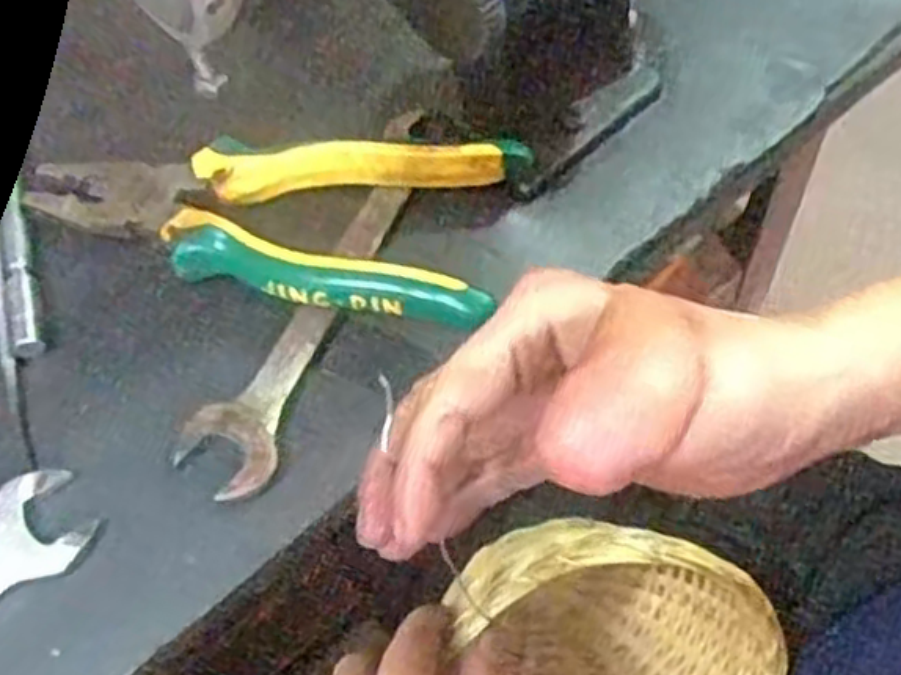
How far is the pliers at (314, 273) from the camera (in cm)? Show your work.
Opposite edges: (166, 250), (491, 295)
True span across the view ≈ 12.7 cm
Apparent span = √((491 - 166)² + (295 - 250)²) = 328 px
Focal length ≈ 1030 px
Distance = focal length · true span / apparent span = 1030 · 12.7 / 328 = 39.9 cm
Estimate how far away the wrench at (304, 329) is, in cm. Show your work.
Opposite edges: (417, 110), (175, 465)
True span across the view ≈ 16.5 cm
Apparent span = √((417 - 175)² + (465 - 110)²) = 430 px
Distance = focal length · true span / apparent span = 1030 · 16.5 / 430 = 39.5 cm
